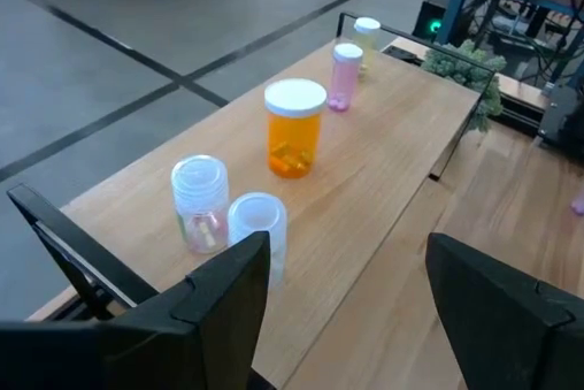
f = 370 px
What's the left-right, up-down, front-back correction to get the jaws on the white round cap at pixel x=294, y=96? Answer in a sentence. Along the gripper's own axes, the white round cap at pixel x=294, y=96 is offset from the fingertips by 31mm to the left, 25mm up and 181mm forward.
Distance and direction, both horizontal and vertical, from the gripper's aim to the pale yellow bottle at pixel x=367, y=27? Answer in a sentence. Pointing the fingers straight at the pale yellow bottle at pixel x=367, y=27 calls for a shift of 37mm to the right and 80mm up.
how far in front of the tool tip is the pale yellow bottle at pixel x=367, y=27, along the approach
Answer in a sentence. The forward offset of the pale yellow bottle at pixel x=367, y=27 from the gripper's fingertips along the gripper's axis is 334mm.
Gripper frame: the pink bottle at pixel x=348, y=52's up/down offset from the tool axis? Answer in a sentence. Looking through the wrist camera, the vertical separation between the gripper's forward line and the pink bottle at pixel x=348, y=52 is 55mm up.
Tell me how much farther the gripper must advance to line up with the pink bottle at pixel x=348, y=52. Answer in a sentence. Counting only the direction the gripper points, the pink bottle at pixel x=348, y=52 is ahead of the jaw tips by 269mm.
